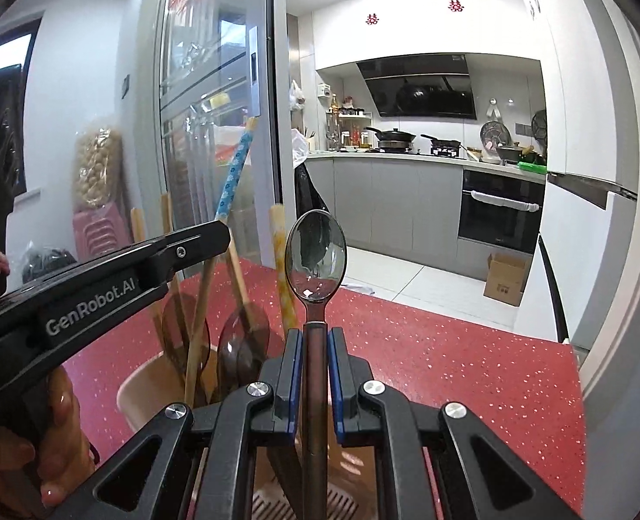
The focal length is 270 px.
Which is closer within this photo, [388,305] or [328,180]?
[388,305]

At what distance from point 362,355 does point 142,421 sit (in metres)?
0.27

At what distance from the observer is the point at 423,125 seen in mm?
1940

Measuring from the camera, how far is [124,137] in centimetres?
100.5

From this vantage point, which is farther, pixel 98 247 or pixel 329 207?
pixel 329 207

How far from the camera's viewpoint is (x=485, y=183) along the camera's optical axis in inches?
54.82

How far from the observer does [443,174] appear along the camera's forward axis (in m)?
1.56

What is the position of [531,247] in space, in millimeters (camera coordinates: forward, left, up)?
(1302, -1332, 90)

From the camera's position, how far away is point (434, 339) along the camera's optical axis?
1.135ft

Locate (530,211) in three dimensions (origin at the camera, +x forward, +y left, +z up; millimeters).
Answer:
(1217, -1252, 302)

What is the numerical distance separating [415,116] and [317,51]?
1049 millimetres

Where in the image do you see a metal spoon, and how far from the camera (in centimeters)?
(315, 255), 13.6 centimeters

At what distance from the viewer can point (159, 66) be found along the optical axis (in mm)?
720

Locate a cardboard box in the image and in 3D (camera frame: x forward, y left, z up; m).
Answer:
[505,279], at (1.303, -1.091, -0.103)

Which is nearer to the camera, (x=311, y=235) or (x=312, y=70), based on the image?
(x=311, y=235)

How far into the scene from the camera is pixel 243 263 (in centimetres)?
62.7

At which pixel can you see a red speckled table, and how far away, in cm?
(451, 355), 31.1 cm

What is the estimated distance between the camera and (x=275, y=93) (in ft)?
1.53

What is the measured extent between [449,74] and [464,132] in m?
0.48

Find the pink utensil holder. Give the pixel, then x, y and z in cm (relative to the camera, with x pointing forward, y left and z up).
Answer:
(143, 384), at (12.8, 11.1, -7.7)

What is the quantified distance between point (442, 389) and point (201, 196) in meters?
0.80
